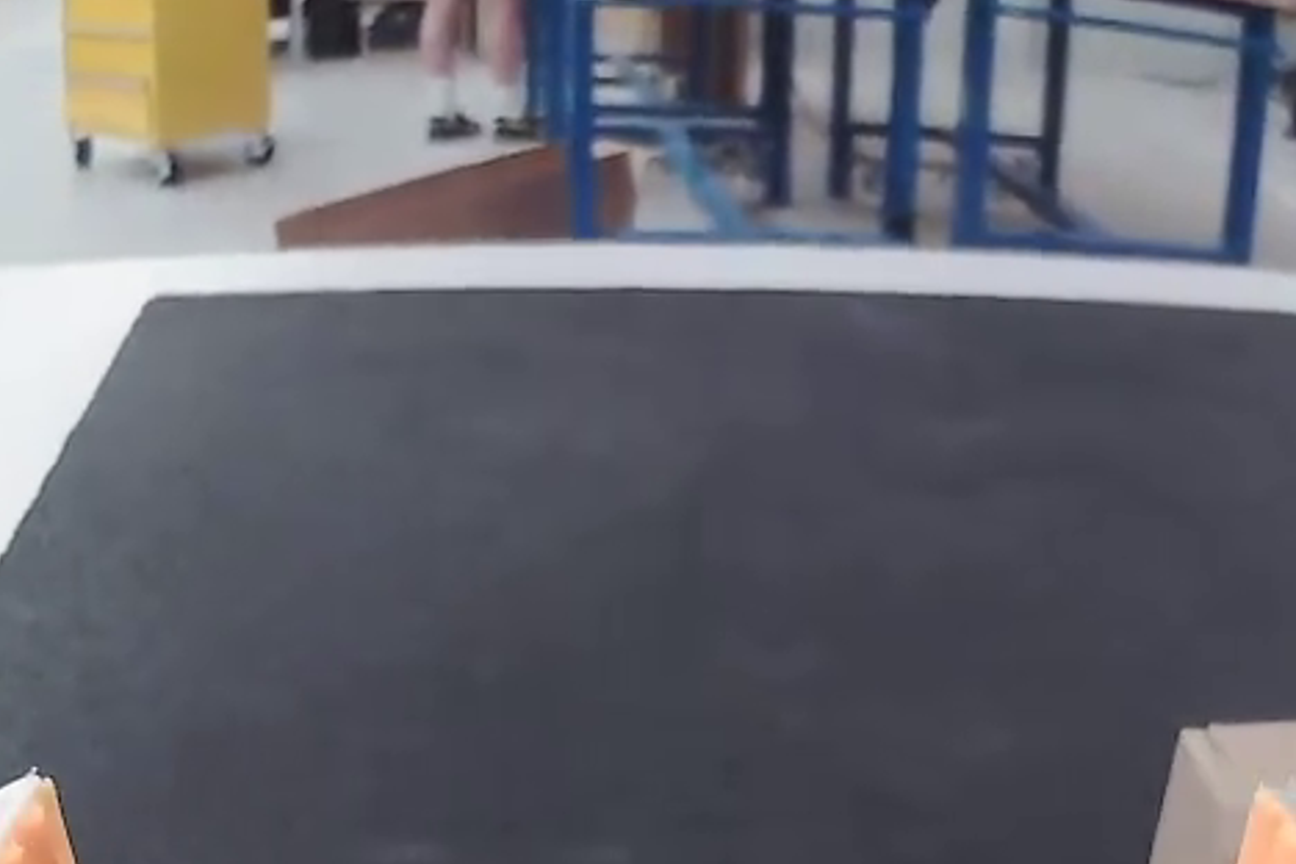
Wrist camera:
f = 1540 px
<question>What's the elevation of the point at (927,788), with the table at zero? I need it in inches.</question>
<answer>0.0 inches.</answer>
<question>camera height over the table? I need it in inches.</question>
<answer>11.0 inches.</answer>
